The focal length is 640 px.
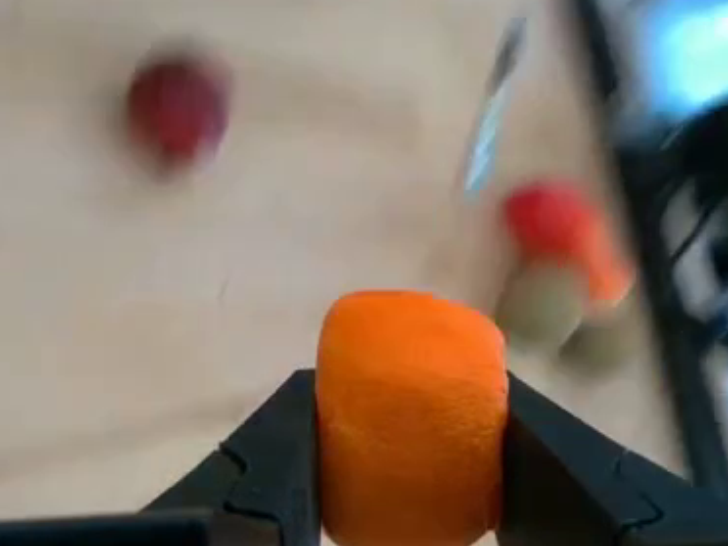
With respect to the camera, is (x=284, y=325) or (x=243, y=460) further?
(x=284, y=325)

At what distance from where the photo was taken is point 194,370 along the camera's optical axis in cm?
30.2

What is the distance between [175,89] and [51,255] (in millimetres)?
90

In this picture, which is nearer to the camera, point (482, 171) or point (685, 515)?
point (685, 515)

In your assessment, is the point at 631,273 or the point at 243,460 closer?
the point at 243,460

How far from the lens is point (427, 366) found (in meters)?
0.088

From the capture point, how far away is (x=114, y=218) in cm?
29.1

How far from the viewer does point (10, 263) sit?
0.256 metres

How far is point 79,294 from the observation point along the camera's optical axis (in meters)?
0.273

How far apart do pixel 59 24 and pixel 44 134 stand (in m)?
0.057

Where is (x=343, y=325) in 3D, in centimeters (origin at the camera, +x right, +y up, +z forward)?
(-0.3, -0.8, 9.4)

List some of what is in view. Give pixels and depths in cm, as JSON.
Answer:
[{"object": "orange fruit", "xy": [411, 421], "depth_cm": 8.5}]

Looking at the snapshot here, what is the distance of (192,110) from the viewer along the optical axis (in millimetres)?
283

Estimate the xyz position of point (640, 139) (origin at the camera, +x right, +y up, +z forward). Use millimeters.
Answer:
(289, 139, 671)

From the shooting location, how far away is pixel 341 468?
85mm

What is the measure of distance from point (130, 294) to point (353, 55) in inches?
9.10

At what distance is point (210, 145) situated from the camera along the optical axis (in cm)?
30.3

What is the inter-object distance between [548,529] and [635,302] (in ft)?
2.032
